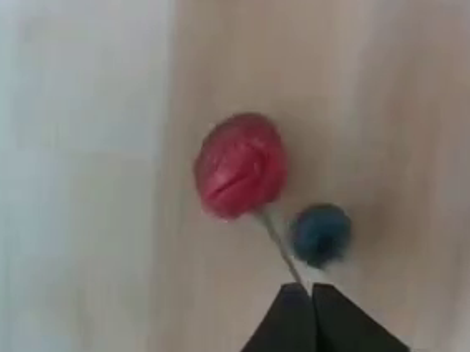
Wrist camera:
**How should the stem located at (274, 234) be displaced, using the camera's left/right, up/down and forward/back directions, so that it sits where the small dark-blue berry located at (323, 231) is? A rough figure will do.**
right: 0.01 m, up: 0.00 m, back: 0.01 m

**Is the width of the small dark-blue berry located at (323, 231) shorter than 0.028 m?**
yes

